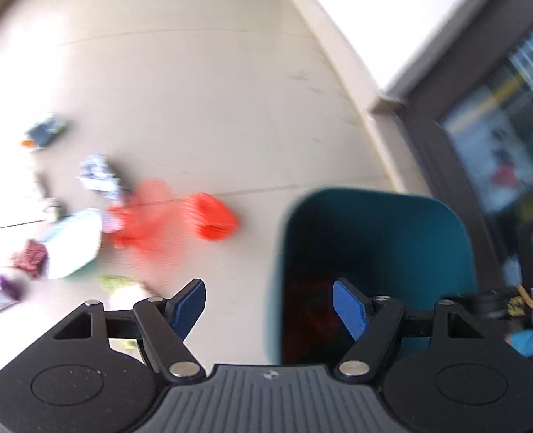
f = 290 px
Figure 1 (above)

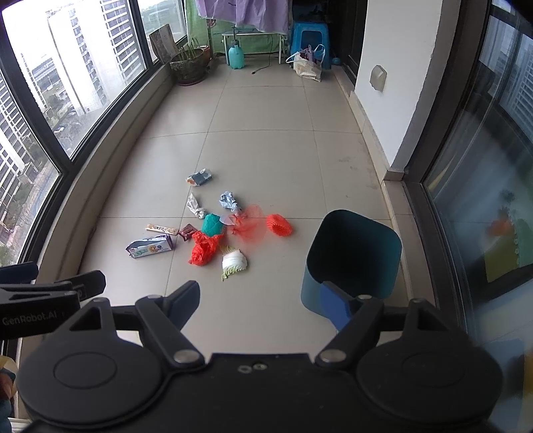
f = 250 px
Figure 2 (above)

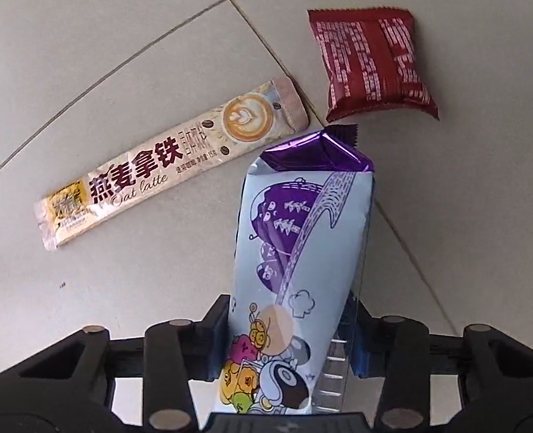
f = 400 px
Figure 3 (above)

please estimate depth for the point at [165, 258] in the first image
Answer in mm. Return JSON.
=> {"answer_mm": 496}
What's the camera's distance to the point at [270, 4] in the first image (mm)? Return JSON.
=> {"answer_mm": 944}
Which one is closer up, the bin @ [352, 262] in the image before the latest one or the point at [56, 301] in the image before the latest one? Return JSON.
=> {"answer": "point at [56, 301] in the image before the latest one"}
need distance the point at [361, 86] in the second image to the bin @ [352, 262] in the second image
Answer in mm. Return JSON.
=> {"answer_mm": 1074}
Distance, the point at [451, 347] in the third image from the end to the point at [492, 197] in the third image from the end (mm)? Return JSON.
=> {"answer_mm": 692}
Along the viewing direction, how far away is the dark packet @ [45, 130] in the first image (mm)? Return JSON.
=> {"answer_mm": 481}
